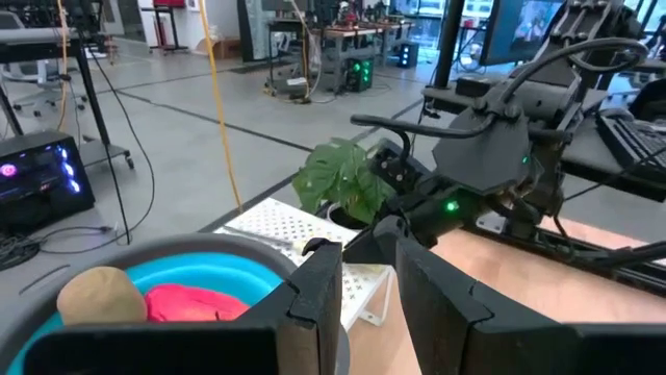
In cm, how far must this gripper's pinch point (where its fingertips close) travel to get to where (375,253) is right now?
25.6

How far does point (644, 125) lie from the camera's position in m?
1.080

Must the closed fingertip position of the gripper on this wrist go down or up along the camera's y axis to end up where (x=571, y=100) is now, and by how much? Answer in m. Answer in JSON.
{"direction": "up", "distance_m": 0.101}

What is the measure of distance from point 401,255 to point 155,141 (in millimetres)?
3553

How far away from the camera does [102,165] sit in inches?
106.60

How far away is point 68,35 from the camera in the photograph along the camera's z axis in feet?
6.825

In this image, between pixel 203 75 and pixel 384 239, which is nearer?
pixel 384 239

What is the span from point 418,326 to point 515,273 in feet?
2.010

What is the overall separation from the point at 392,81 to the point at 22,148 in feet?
15.266

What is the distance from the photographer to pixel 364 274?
0.390 meters

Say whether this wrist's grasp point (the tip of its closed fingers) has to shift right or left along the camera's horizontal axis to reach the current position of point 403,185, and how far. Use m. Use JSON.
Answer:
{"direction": "right", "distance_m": 0.058}

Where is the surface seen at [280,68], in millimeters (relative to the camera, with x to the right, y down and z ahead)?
(-851, -1887, 5186)

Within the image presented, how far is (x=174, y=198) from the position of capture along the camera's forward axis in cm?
232.2

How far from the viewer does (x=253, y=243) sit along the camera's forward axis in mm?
298

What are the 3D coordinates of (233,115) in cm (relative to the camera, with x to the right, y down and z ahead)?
(-117.9, -87.3, 389.0)

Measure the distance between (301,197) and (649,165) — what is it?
87.4 cm

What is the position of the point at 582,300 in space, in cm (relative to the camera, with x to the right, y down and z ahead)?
(41.0, 18.2, 55.3)

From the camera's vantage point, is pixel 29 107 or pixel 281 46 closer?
pixel 29 107

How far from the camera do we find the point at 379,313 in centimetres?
51.0

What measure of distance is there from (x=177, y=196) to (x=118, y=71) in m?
4.222

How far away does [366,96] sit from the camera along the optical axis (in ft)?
15.740

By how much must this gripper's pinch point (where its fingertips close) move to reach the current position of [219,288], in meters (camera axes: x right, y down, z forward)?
(-0.110, 0.064, 0.178)

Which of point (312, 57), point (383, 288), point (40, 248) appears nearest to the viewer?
point (383, 288)

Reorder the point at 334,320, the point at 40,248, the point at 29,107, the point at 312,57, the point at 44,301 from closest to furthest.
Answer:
the point at 334,320
the point at 44,301
the point at 40,248
the point at 29,107
the point at 312,57

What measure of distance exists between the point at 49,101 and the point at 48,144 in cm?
211.7

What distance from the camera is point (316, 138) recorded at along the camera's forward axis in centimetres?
338.3
